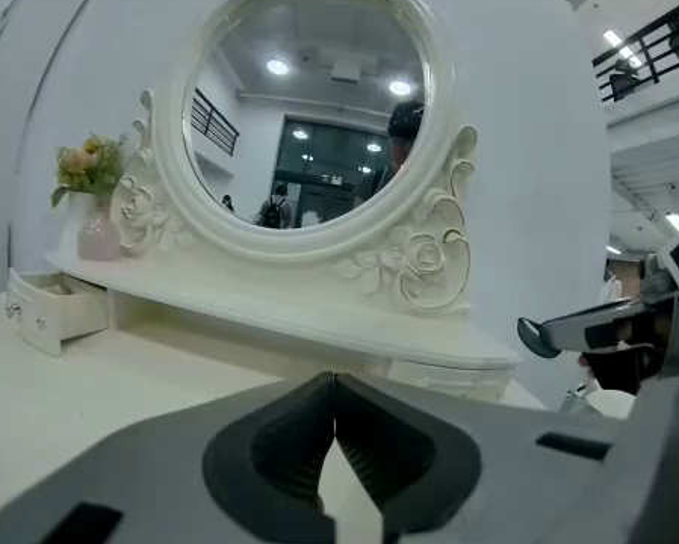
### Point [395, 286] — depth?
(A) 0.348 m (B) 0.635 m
A

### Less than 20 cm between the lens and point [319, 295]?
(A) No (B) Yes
A

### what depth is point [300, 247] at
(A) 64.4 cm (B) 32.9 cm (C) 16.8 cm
B

